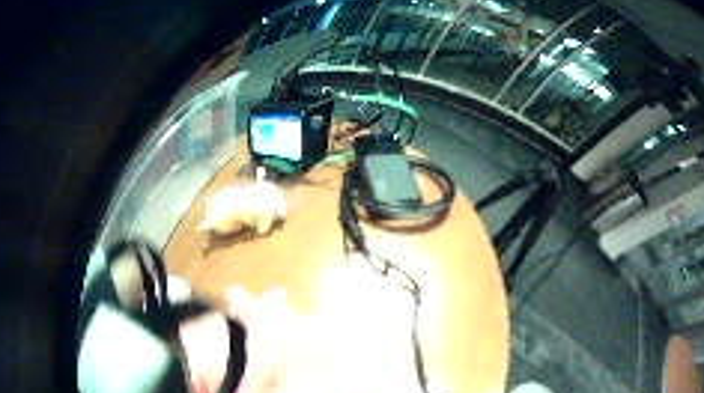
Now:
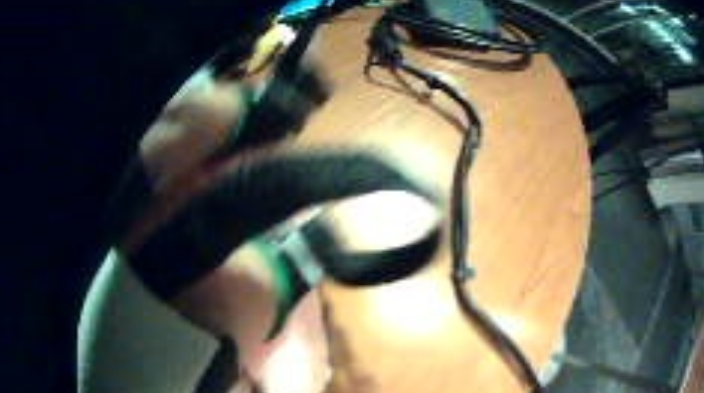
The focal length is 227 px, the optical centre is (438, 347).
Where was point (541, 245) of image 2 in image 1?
[474, 353]
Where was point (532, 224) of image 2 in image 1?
[466, 341]
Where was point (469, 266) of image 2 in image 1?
[426, 375]
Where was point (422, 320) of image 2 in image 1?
out of view
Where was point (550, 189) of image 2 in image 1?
[476, 313]
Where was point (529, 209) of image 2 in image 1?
[463, 332]
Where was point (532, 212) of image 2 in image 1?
[465, 334]
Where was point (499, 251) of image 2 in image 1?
[446, 363]
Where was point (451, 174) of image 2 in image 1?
[412, 323]
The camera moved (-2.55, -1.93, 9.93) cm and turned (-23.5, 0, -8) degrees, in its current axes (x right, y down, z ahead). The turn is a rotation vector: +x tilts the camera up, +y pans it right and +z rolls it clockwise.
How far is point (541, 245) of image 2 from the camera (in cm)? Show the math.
Match in image 1: (474, 353)
Lens distortion: too large to triangulate
Estimated depth ≈ 14.2 cm
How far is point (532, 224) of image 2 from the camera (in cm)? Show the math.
Match in image 1: (466, 341)
Lens distortion: too large to triangulate
Estimated depth ≈ 13.7 cm
